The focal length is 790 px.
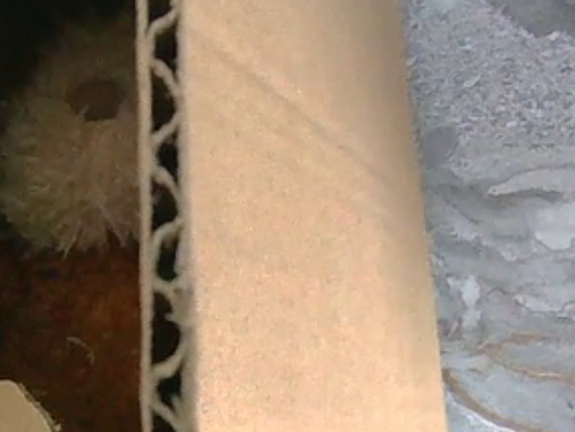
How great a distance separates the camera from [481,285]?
265 millimetres

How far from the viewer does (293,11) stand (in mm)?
152

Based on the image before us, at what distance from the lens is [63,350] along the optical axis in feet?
0.66

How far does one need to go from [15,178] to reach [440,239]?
14.1cm

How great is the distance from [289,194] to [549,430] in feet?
0.50

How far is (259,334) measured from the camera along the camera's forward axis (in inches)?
4.68

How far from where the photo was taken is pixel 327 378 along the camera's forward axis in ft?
0.47

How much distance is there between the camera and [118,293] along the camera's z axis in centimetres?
19.8

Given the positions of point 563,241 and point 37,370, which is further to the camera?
point 563,241

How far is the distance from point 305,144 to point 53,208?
8.9 cm

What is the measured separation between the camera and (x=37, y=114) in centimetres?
21.0

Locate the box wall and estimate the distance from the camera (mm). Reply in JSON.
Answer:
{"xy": [301, 120], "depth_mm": 149}

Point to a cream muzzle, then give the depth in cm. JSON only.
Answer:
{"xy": [67, 150], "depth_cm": 20.8}

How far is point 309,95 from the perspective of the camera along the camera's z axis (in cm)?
15.5

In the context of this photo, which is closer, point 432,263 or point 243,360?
point 243,360

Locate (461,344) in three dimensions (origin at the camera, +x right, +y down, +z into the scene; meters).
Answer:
(0.054, 0.041, 0.264)

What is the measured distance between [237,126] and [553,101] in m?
0.18

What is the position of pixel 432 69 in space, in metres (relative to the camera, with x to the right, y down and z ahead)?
(0.050, -0.052, 0.287)
